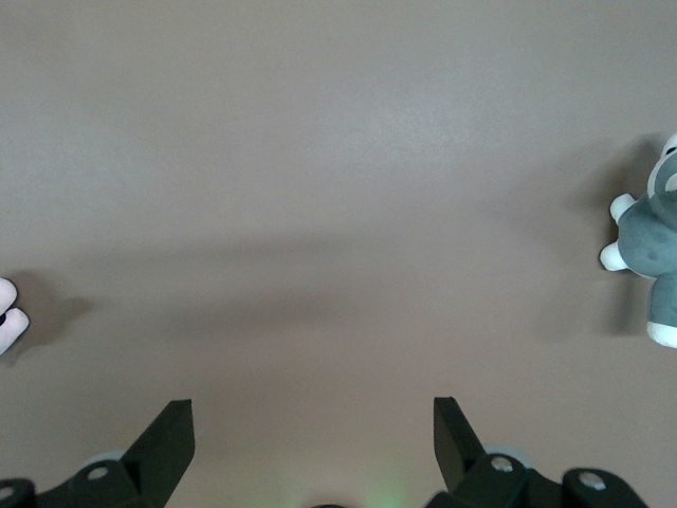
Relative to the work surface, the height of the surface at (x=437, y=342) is 0 mm.
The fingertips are 454 mm off the work surface.
